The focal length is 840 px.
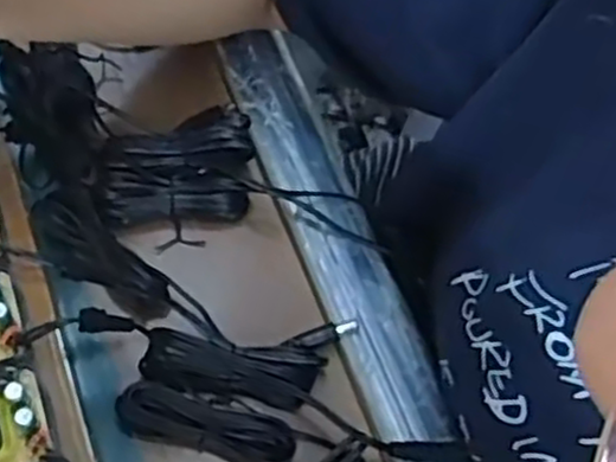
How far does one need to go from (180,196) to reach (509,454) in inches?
7.09

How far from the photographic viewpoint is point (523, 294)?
32.3cm

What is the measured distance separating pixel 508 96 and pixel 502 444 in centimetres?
13.4

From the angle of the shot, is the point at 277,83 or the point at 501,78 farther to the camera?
the point at 277,83

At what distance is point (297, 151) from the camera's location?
1.381ft

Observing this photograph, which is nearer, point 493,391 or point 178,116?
point 493,391

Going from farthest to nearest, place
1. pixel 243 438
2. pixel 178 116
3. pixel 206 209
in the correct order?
1. pixel 178 116
2. pixel 206 209
3. pixel 243 438

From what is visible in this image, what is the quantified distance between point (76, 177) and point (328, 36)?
140 mm

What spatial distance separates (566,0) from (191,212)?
0.647 ft

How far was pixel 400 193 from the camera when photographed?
0.592m

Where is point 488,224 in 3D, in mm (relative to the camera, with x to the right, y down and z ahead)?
(68, -3, 340)

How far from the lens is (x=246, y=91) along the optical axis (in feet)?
1.426

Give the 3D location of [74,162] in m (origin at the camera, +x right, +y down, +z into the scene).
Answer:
(-0.116, -0.034, 0.408)

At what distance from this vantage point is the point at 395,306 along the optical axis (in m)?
0.402

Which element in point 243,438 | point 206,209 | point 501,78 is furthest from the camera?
point 206,209

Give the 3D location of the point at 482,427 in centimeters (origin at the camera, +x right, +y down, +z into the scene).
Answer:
(6.7, 7.7, 35.3)

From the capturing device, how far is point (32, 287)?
335 millimetres

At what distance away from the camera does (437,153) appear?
14.14 inches

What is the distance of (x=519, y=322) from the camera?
1.090ft

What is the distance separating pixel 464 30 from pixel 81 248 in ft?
0.638

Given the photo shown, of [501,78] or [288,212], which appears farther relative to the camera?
[288,212]

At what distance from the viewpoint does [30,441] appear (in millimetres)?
300

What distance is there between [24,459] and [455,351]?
0.179 metres
